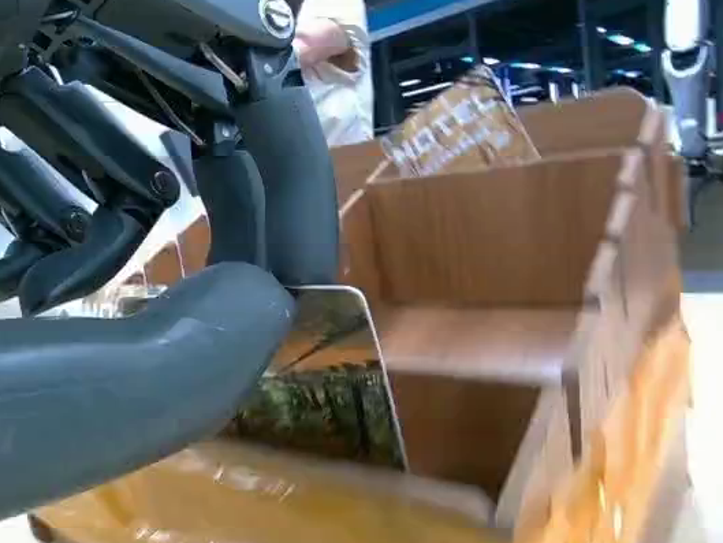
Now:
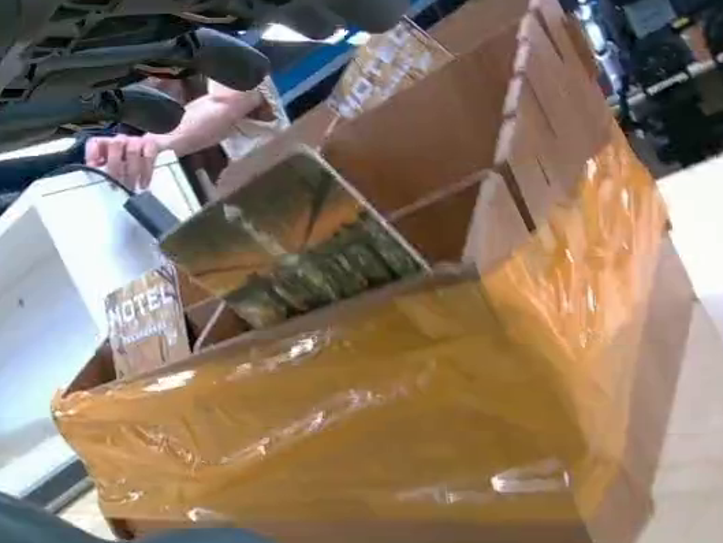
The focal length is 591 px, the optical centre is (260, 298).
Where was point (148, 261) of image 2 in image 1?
hidden
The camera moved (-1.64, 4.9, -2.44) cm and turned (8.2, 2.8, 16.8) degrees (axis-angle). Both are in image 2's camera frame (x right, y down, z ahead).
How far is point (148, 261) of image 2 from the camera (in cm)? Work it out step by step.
Same point in image 1: hidden, so can't triangulate
Depth by eye ≈ 61.6 cm
